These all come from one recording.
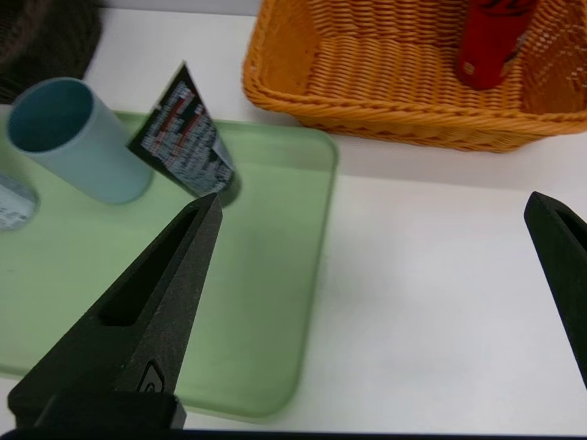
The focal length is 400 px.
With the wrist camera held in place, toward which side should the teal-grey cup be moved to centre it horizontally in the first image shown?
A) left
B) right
B

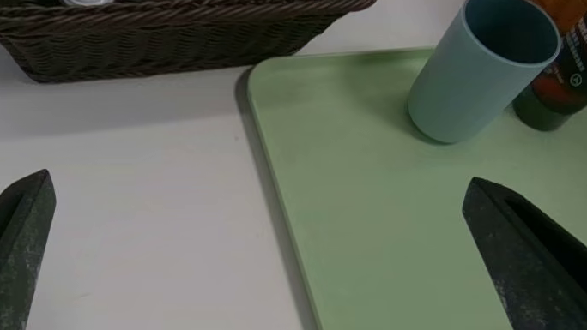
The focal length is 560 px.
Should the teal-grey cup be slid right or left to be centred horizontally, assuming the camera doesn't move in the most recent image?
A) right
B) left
B

